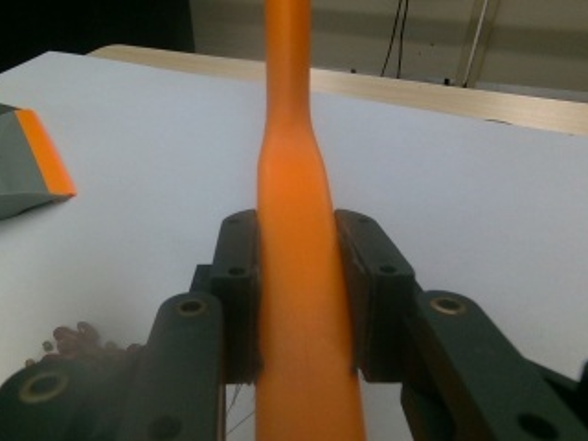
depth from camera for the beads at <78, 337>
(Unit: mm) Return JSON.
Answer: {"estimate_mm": 185}
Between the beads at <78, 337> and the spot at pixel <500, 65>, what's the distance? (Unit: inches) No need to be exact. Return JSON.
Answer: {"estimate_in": 56}
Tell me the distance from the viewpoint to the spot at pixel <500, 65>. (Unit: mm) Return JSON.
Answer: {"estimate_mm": 1274}
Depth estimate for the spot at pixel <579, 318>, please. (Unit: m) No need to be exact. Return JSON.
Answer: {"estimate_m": 0.19}
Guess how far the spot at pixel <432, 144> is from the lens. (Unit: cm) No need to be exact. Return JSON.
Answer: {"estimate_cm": 30}
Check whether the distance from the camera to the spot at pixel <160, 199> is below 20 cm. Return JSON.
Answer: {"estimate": false}
